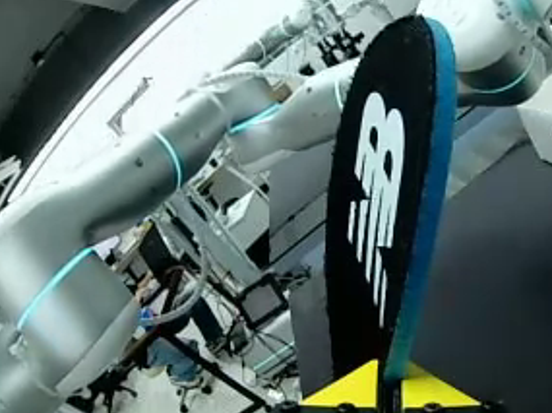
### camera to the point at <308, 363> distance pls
The camera is 78.9 centimetres from the point at <308, 363>.

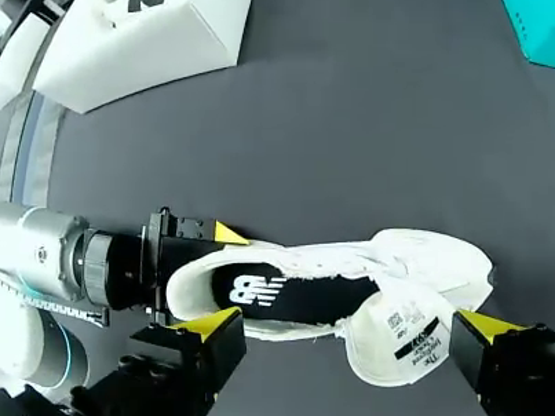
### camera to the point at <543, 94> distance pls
The camera is 22.8 centimetres from the point at <543, 94>.

